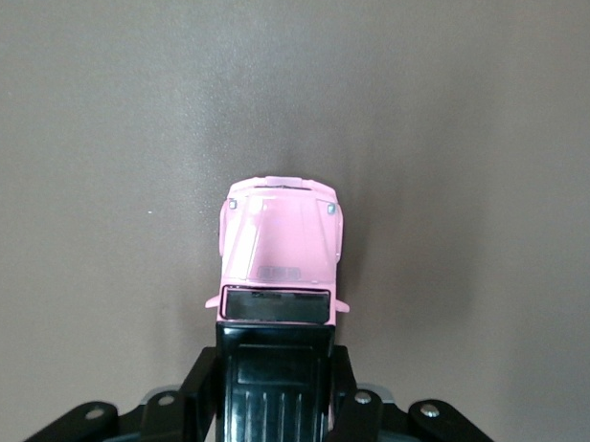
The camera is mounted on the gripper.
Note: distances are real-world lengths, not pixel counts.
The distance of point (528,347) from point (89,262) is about 217 millimeters.
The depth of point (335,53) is 162 millimeters.
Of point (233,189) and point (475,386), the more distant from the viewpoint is point (475,386).
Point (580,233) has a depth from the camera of 174 millimeters.
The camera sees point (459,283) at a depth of 177 millimeters.
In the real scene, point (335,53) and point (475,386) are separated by 175 millimeters, point to point.
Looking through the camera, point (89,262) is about 174 millimeters away.
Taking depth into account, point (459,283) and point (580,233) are 62 millimeters apart.
